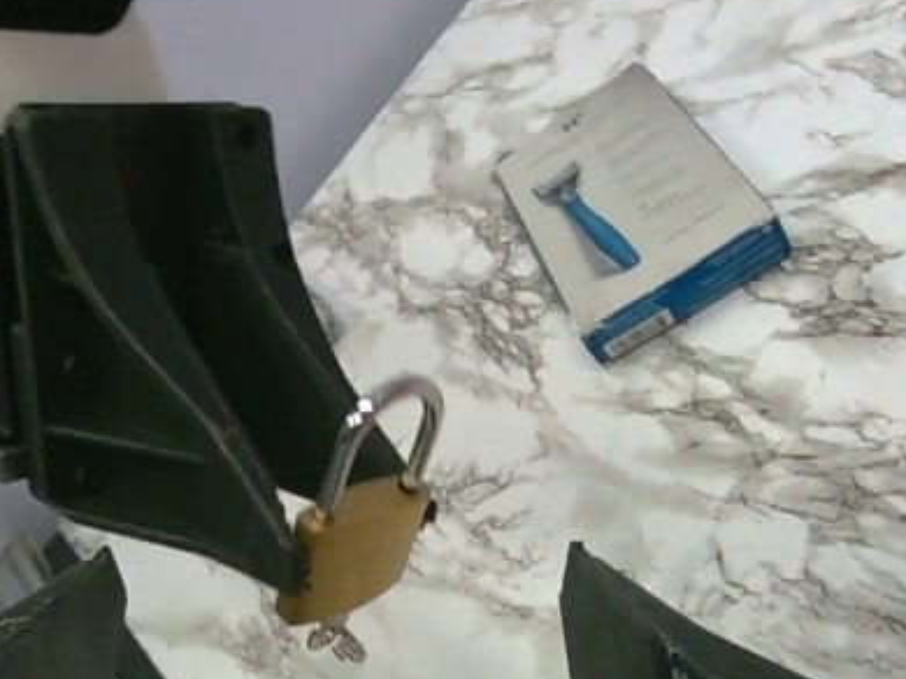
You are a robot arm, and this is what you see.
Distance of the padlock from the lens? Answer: 8.1 inches
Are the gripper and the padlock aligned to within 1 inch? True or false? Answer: false
